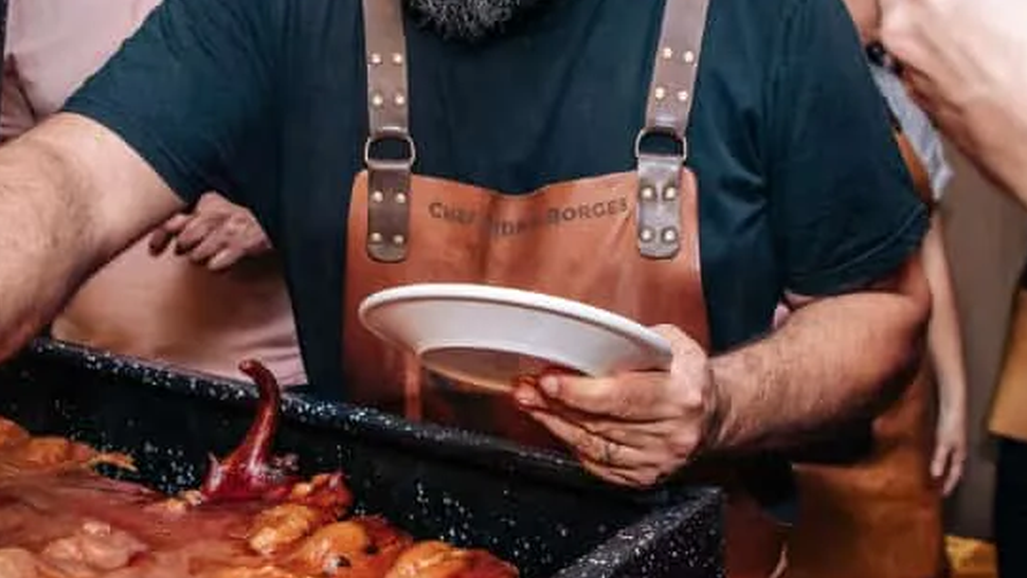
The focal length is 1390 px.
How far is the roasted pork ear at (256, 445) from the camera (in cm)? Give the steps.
Opposite edges: (259, 361), (215, 501)
Actual span ≈ 15.2 cm
Span in pixels = √((259 - 215)² + (501 - 361)²) = 147 px
Depth = focal length × actual span / span in pixels = 1390 × 15.2 / 147 = 143.7 cm
